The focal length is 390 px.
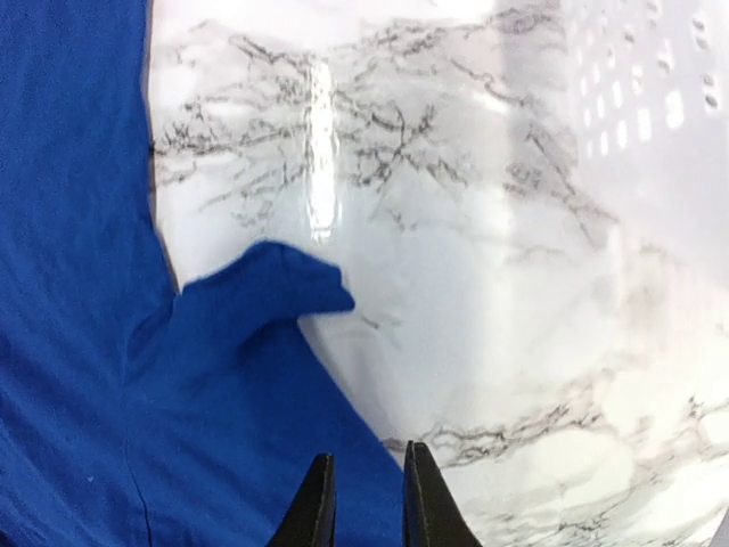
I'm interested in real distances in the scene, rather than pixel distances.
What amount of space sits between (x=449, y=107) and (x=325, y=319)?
8.5 centimetres

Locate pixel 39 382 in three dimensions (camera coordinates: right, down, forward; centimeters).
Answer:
(-15.3, 5.4, 14.2)

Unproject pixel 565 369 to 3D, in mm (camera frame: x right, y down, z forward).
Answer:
(84, 39, 138)

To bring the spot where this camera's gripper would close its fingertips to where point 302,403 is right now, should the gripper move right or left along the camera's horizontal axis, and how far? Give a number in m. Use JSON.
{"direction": "left", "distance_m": 0.021}

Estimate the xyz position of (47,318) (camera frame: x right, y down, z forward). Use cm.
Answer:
(-13.6, 2.1, 13.6)

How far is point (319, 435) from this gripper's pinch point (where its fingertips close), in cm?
5.2

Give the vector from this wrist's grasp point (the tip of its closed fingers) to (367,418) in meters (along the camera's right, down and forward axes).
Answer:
(0.003, 0.004, 0.048)

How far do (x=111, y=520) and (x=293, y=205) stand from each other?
0.191 meters

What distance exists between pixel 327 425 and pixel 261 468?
0.035m

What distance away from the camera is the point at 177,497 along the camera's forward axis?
0.479ft

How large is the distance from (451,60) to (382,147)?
4.1 centimetres

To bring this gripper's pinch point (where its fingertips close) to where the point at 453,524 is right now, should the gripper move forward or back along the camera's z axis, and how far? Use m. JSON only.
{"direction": "back", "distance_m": 0.032}

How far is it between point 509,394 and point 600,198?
83 millimetres

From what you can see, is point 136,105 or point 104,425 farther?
point 104,425

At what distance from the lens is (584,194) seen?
0.127 metres

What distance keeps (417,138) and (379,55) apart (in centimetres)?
3.3

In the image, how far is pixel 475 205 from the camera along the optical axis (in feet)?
0.424

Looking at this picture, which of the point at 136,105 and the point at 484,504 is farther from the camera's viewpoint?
the point at 484,504

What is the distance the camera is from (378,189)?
129 millimetres

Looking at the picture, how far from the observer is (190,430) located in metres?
0.141

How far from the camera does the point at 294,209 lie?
0.131 meters

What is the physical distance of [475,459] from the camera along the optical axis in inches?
5.69

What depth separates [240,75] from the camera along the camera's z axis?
124mm

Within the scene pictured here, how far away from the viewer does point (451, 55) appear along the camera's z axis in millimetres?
121
